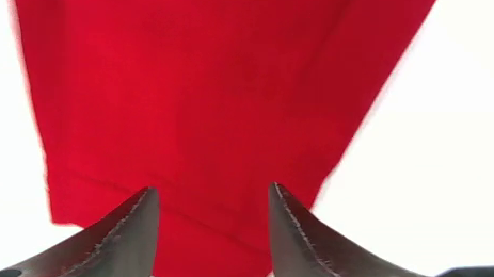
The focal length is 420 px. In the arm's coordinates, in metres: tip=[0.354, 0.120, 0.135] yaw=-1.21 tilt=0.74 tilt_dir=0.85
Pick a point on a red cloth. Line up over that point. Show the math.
Red cloth: at (217, 28)
Going straight down, the gripper lands at: (294, 136)
Error right in the image ≈ -0.040 m
Error up in the image ≈ 0.059 m
Image right, in the arm's axes = (cos(yaw), sin(yaw)) = (cos(-1.21), sin(-1.21)) = (0.353, -0.936)
Image up, in the arm's axes = (-sin(yaw), cos(yaw)) = (0.936, 0.353)
Move = error right × image right + error up × image up = -0.040 × (0.353, -0.936) + 0.059 × (0.936, 0.353) = (0.041, 0.058) m
New position = tip + move = (0.354, 0.120) + (0.041, 0.058) = (0.395, 0.178) m
Distance to move = √(0.041² + 0.058²) = 0.071 m
Lined up before the move (within 0.02 m)? 0.071 ≥ 0.02, so no
